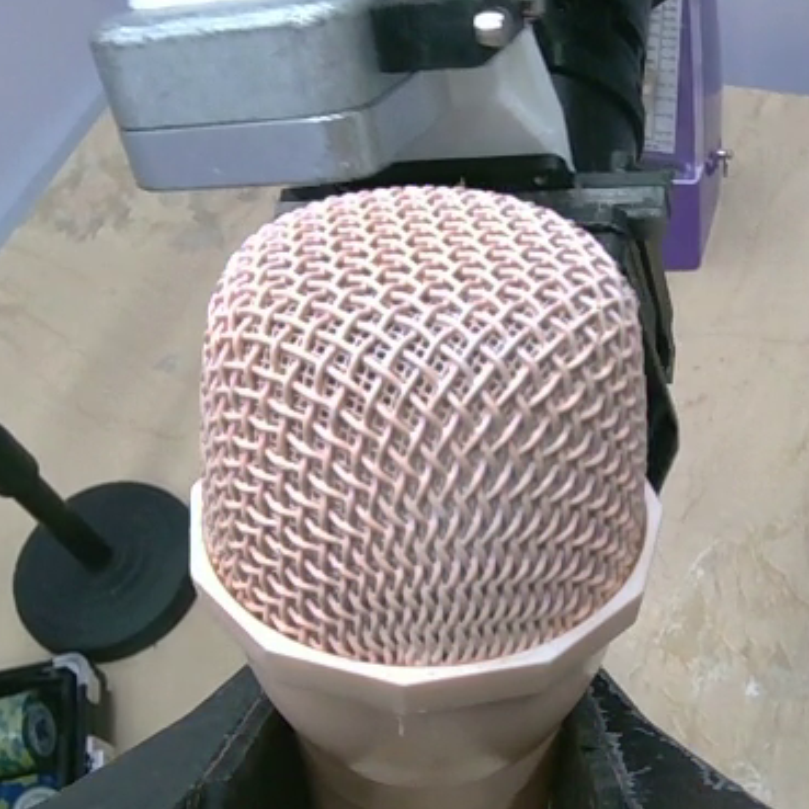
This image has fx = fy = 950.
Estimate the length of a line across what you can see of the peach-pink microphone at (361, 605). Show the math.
Physical span ≈ 4.2 cm
Endpoints: (211, 605), (639, 605)
Span in pixels = 639 - 211 = 428 px
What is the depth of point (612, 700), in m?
0.114
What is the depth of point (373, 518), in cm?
8.1
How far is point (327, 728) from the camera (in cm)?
9.5
